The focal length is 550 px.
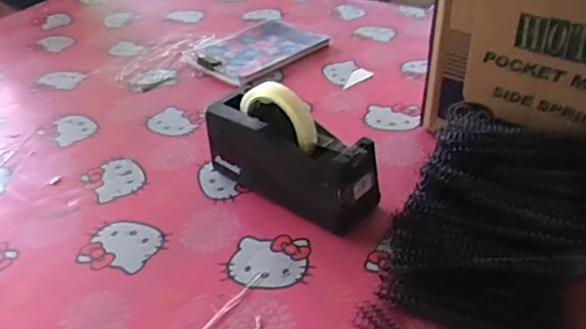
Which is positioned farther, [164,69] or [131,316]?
[164,69]

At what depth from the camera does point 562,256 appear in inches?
19.26

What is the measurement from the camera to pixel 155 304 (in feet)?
1.723

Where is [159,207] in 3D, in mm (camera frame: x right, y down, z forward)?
(-154, 50, 638)

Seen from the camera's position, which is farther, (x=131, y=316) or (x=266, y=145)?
(x=266, y=145)

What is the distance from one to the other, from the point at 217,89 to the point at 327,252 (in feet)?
1.247

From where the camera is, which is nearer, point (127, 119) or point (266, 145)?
point (266, 145)

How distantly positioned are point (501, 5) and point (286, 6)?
0.615m

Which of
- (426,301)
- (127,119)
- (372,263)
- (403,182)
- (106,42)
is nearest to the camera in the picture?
(426,301)

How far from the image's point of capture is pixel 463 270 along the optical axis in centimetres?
50.9

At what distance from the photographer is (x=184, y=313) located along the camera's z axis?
51.6cm

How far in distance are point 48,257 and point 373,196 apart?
35.1 cm

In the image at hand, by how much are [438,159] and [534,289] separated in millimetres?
158

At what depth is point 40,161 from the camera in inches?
28.37

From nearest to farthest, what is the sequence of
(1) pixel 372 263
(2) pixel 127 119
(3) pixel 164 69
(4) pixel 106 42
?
(1) pixel 372 263 → (2) pixel 127 119 → (3) pixel 164 69 → (4) pixel 106 42

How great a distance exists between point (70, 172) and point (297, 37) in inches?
18.63

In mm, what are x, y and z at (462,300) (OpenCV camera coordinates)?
(151, 122, 497)

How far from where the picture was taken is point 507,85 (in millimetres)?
640

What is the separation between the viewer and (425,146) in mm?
710

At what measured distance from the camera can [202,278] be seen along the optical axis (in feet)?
1.803

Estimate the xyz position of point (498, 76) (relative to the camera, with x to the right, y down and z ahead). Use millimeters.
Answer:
(239, -102, 640)

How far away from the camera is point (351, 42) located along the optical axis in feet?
3.266

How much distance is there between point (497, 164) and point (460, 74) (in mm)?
153
